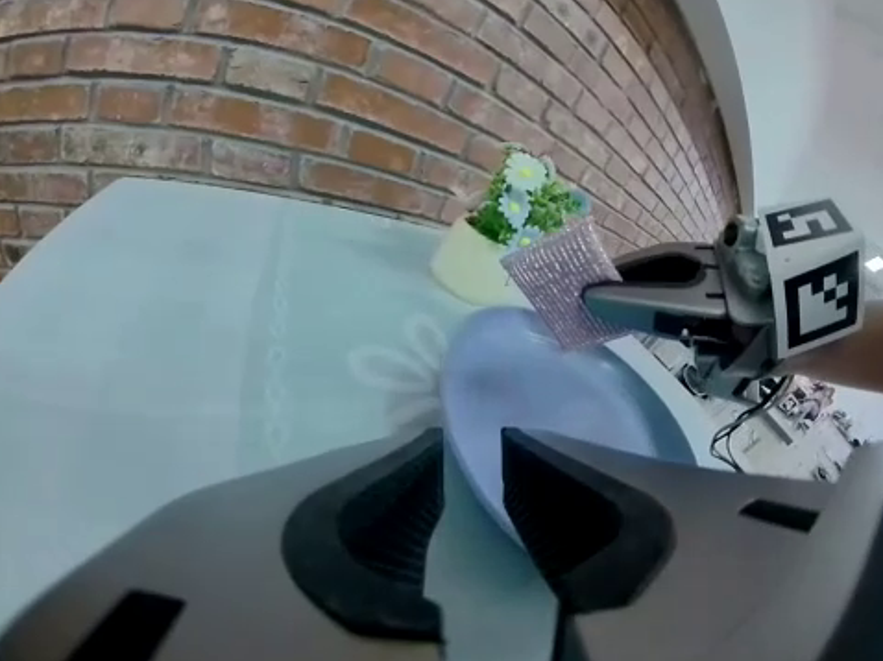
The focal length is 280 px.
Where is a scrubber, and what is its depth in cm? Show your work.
Pixel: (560, 279)
Endpoints: (535, 311), (615, 268)
Size in pixels = √((615 − 535)² + (311 − 268)²) = 91 px
Physical size ≈ 7.2 cm
Distance from the camera = focal length × physical size / size in pixels = 280 × 7.2 / 91 = 22.2 cm
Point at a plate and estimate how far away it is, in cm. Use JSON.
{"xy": [553, 408], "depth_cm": 23.0}
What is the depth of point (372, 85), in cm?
30.7
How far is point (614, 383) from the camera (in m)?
0.277
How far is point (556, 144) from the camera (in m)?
0.500
